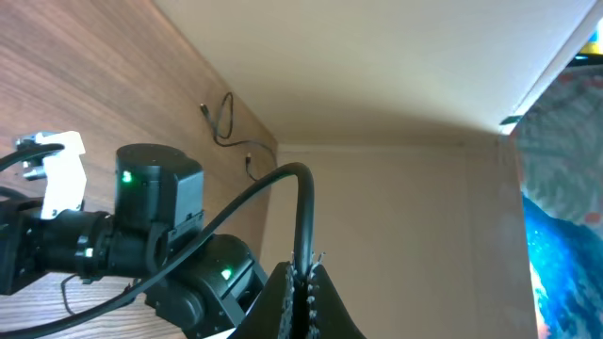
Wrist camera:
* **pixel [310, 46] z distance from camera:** 649mm.
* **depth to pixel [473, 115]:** 811mm.
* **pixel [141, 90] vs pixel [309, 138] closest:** Pixel [141, 90].
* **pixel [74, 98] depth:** 446mm.
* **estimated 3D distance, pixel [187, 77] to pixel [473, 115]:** 726mm.
